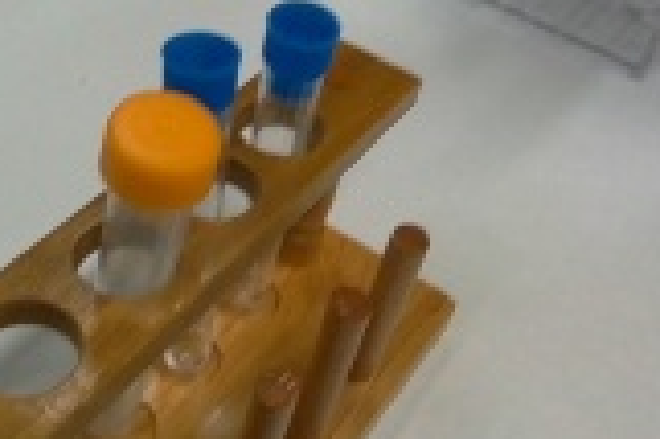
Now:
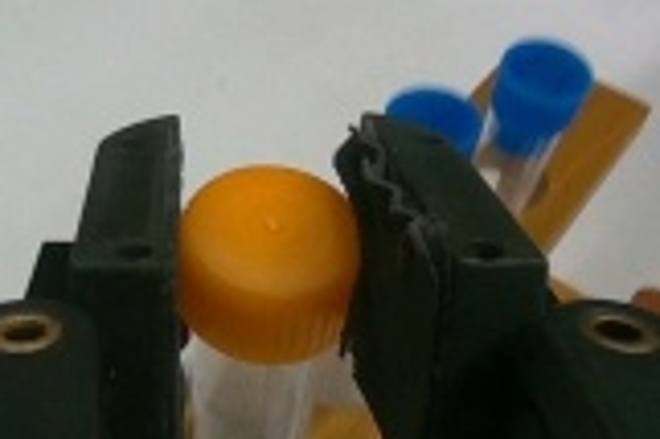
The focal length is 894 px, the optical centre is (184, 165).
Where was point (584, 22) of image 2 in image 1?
[417, 38]
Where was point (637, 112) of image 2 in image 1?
[408, 83]
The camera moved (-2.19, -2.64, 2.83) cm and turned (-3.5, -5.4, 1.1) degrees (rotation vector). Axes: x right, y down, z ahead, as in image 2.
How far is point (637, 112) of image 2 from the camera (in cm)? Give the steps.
Same point in image 1: (408, 83)
Lens distortion: small
With the camera's turn undone = (408, 83) rotated by (3.5, 5.4, -1.1) degrees = (500, 19)
Disparity in x = 500 - 637 = -137 px
Pixels from centre = 500 - 184 = 316 px
Depth = (focal length · move right - pixels from centre · move ahead) / disparity = (894 · (-2.19) - 316 · 2.83) / (-137) = (-1957.86 - 894.28) / (-137) = -2852.14 / (-137) = 20.8 cm
